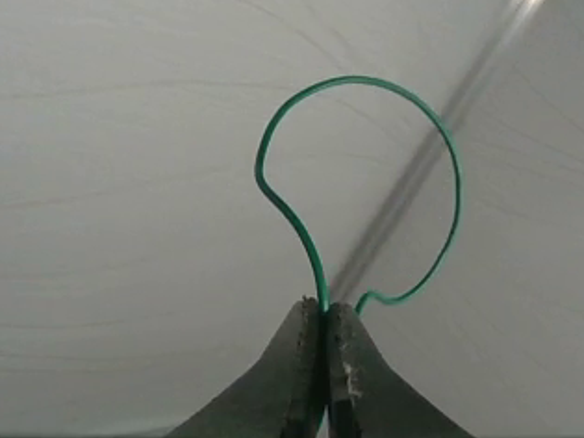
- What's the range from the camera to the spot at pixel (338, 156) (inches)?
- ~35.3 in.
- What's the depth of the spot at pixel (477, 17) in this frame (inches)?
- ~34.8 in.
- How far off is the spot at pixel (560, 138) from whoever took this picture (inches)?
- ~35.0 in.
- Need depth of the spot at pixel (221, 377) from the camera. Answer in inches.
- ~41.8 in.
- Checking: how far is the spot at pixel (538, 416) from my camera right now (inches)?
- ~35.2 in.
- Estimate depth: the spot at pixel (108, 283). Answer in inches.
- ~31.1 in.
- depth of the spot at pixel (438, 75)
Answer in inches.
- ~35.8 in.
- Quick check: how far is the spot at pixel (477, 17) from the spot at pixel (438, 75) (inches)?
- ~3.3 in.
